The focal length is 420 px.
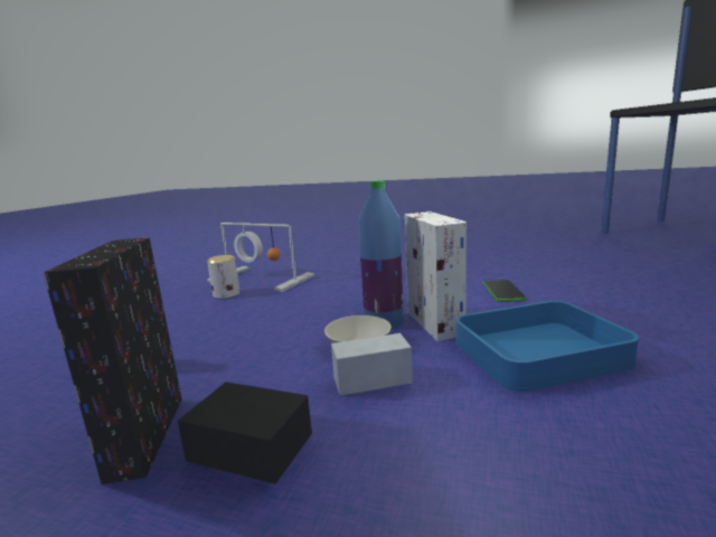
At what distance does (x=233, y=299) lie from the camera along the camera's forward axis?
1.156 meters

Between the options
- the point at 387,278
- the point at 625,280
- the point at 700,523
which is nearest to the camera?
the point at 700,523

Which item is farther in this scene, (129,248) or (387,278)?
(387,278)

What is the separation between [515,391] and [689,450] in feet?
0.697

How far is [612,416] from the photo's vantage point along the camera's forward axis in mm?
571

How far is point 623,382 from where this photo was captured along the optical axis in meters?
0.649

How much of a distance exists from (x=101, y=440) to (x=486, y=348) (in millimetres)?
555

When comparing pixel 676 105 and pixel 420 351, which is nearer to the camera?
pixel 420 351

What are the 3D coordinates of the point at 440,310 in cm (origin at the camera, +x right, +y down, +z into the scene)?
(15.9, 8.1, 80.9)

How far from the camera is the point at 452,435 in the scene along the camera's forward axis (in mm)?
554

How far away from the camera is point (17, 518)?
1.530ft

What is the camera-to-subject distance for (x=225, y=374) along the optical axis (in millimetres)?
752

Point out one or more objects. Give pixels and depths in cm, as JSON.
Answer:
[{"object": "box", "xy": [246, 431], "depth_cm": 49.1}, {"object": "bowl", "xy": [356, 328], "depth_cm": 87.2}, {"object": "phone", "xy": [503, 291], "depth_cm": 105.5}]

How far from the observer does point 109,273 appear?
0.471 m

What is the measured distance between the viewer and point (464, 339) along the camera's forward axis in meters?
0.763

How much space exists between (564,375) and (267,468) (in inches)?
18.13

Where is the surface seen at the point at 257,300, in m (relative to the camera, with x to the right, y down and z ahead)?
(-0.271, 0.086, 1.133)

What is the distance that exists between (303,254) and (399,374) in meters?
1.017
